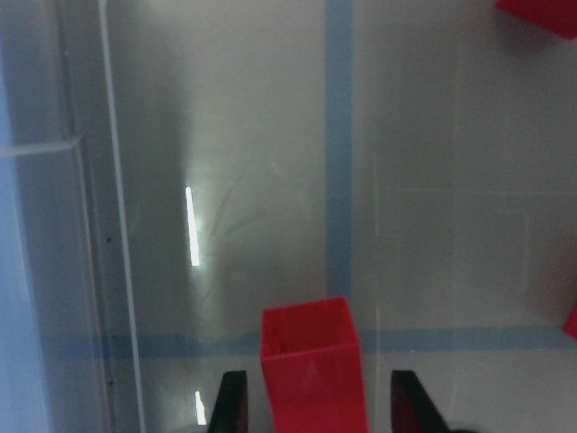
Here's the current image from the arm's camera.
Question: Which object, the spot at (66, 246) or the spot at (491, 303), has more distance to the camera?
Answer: The spot at (491, 303) is the more distant one.

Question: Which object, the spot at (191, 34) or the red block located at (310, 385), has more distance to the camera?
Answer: The spot at (191, 34) is the more distant one.

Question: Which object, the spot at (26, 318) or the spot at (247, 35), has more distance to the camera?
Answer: The spot at (247, 35) is the more distant one.

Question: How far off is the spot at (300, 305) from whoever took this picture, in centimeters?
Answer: About 18.0cm.

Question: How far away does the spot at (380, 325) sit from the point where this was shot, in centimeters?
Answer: It's about 19.7cm away.

